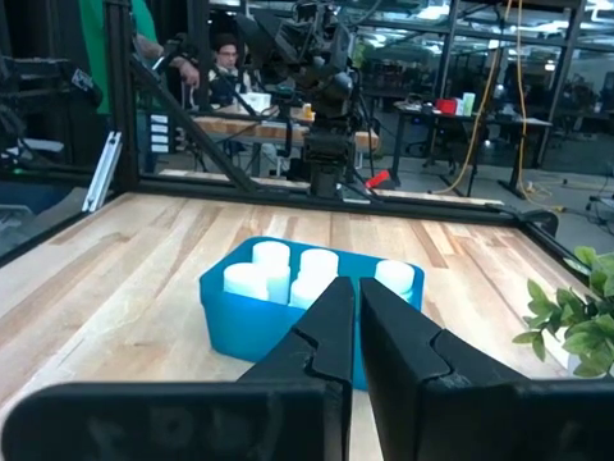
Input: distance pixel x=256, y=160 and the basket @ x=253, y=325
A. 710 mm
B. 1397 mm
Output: B.
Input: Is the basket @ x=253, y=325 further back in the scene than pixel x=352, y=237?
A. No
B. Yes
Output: A.
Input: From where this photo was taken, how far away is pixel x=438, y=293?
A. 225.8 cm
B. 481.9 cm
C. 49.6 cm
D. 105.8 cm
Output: C.
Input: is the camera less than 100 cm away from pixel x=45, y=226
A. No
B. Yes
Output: B.
